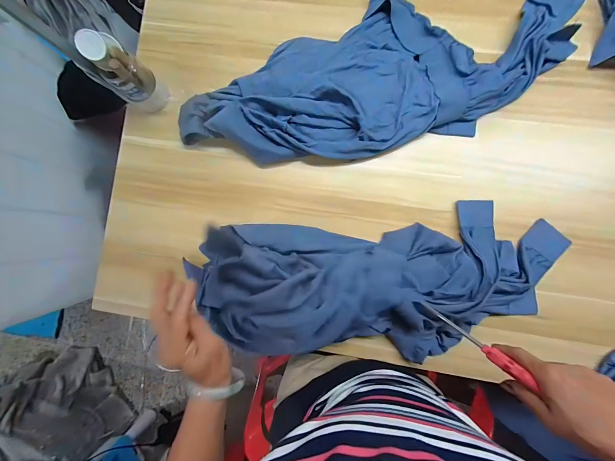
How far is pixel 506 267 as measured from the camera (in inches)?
20.51

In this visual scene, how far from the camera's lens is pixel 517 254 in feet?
1.745

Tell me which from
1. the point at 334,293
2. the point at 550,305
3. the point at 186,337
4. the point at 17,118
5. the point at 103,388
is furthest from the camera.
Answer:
the point at 103,388

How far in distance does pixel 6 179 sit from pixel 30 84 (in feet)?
0.999

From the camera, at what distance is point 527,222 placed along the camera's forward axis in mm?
537

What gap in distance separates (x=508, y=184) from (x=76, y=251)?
1.372m

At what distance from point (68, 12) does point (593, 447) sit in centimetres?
139.4

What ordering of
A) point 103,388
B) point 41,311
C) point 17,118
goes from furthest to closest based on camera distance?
point 103,388
point 41,311
point 17,118

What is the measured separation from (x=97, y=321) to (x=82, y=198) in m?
0.656

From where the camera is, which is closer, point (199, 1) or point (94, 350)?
point (199, 1)

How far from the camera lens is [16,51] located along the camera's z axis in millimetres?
738

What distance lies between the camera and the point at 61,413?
1138 mm

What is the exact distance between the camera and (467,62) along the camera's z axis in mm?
550

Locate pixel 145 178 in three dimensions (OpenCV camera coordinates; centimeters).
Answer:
(-37.9, -12.2, 61.4)

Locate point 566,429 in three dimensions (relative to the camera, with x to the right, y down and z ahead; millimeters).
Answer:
(264, 203, 268)

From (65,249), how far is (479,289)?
4.190ft

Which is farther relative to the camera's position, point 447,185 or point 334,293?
point 447,185

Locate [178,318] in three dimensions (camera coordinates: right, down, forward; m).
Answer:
(-0.142, 0.098, 0.291)

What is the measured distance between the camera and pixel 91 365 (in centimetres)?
126.4

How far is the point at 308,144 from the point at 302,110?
0.216 feet

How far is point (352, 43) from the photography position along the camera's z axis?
55.6 cm

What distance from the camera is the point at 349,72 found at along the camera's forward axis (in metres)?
0.518

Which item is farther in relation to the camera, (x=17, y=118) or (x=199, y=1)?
(x=17, y=118)
